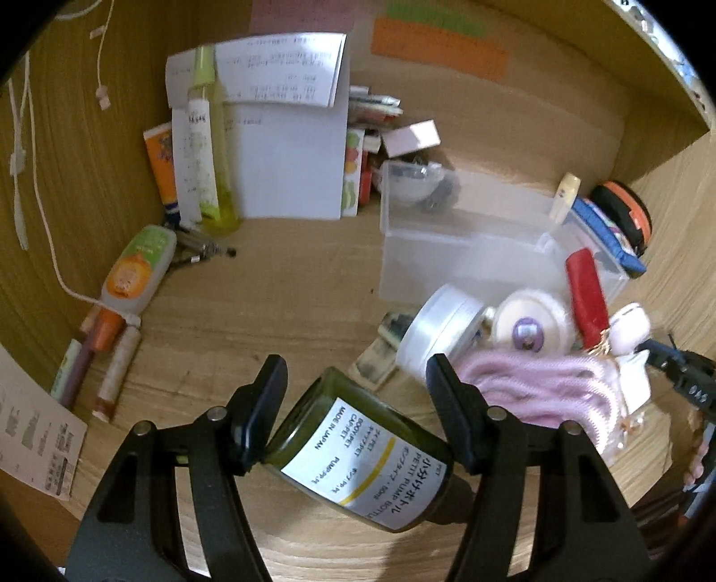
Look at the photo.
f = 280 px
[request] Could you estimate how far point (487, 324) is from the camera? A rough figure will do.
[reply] It's 22 centimeters away.
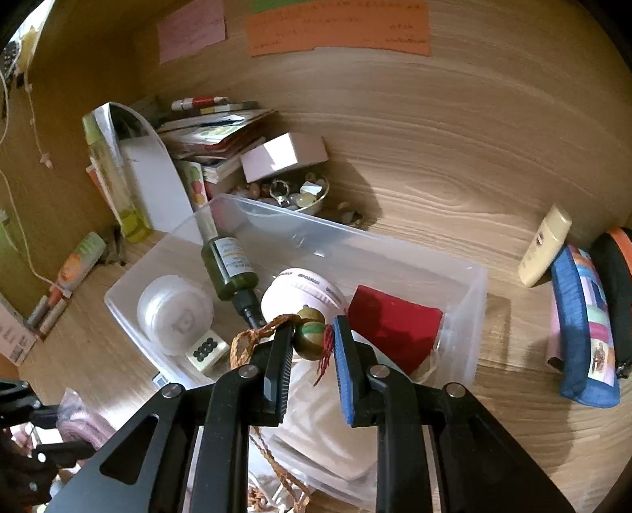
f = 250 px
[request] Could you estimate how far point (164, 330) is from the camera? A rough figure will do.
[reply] It's 16 centimeters away.
